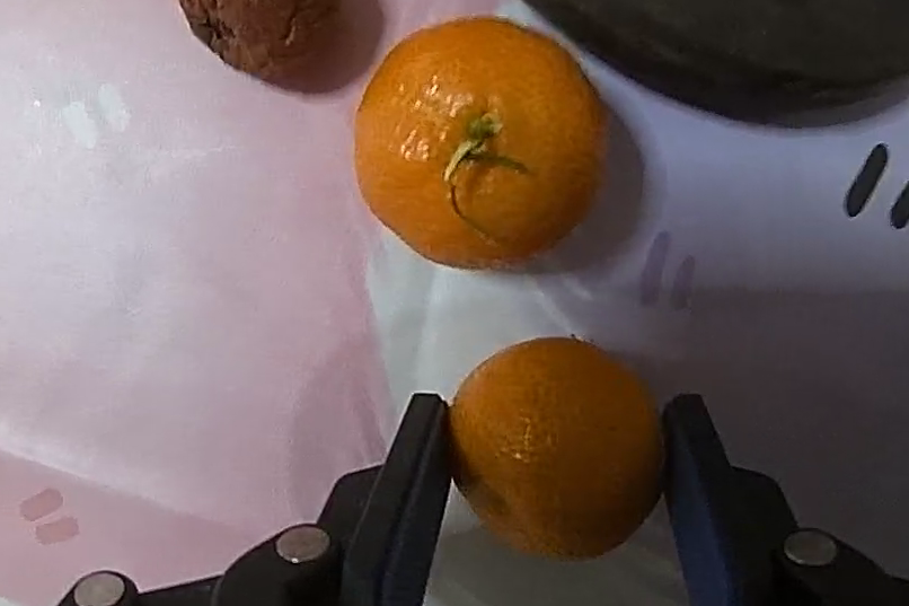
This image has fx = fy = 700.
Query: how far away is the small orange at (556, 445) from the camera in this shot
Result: ~108 millimeters
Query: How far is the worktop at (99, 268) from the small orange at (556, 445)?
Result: ~101 millimeters
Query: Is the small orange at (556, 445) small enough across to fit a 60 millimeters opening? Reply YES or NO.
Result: YES
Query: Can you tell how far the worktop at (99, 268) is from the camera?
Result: ~125 millimeters
